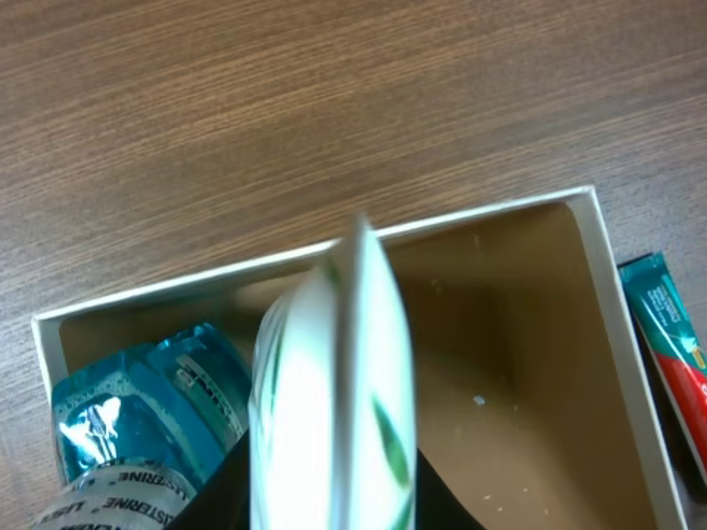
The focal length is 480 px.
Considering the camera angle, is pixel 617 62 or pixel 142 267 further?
pixel 617 62

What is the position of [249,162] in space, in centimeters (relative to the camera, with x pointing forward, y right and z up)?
(25.0, -5.5, 5.4)

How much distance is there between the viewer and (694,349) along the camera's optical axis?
0.25 m

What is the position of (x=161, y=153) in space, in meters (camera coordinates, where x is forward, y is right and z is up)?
(0.246, -0.101, 0.058)

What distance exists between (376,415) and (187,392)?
0.08m

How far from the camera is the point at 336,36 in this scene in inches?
10.18

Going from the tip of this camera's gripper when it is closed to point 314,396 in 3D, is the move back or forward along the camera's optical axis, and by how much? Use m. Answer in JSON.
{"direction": "back", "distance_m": 0.028}

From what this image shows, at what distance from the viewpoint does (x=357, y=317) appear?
7.2 cm

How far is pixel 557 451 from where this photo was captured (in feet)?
0.77

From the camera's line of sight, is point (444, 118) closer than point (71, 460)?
No

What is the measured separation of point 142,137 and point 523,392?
0.24 meters

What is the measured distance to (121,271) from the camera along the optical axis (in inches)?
9.47

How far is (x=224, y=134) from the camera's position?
0.25m

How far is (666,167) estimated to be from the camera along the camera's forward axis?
0.902ft

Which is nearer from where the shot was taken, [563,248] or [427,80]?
[563,248]

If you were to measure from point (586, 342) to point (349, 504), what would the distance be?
14.5 cm

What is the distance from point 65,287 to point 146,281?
0.04m

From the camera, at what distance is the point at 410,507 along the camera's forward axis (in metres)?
0.06

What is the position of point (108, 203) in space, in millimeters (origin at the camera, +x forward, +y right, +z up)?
(242, -128, 32)

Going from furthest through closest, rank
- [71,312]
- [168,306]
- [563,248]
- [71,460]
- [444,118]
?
[444,118]
[168,306]
[563,248]
[71,312]
[71,460]

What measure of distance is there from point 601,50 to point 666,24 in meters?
0.04

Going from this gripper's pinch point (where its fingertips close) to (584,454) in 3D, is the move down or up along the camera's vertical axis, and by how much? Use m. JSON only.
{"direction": "down", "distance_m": 0.047}

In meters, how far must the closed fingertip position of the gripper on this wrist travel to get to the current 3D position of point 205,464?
0.04

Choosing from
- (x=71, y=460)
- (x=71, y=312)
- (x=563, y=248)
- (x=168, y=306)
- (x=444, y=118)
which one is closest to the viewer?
(x=71, y=460)

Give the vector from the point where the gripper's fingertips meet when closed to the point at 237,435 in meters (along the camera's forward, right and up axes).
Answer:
(0.040, -0.028, -0.015)

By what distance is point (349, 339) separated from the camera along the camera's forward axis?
2.76 inches

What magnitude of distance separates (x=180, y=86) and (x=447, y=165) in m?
0.15
